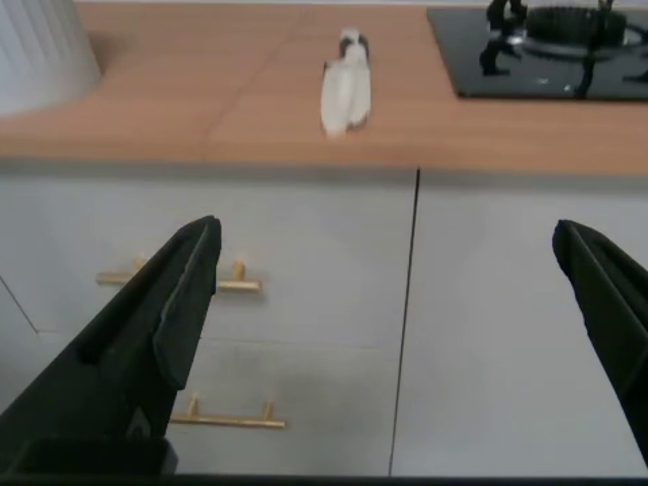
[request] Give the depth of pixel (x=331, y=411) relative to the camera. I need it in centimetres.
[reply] 58.2
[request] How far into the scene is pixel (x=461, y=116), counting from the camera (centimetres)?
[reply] 33.5
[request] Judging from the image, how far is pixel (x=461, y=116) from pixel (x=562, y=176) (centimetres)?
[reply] 8.9
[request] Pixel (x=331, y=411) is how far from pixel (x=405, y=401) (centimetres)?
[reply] 10.0
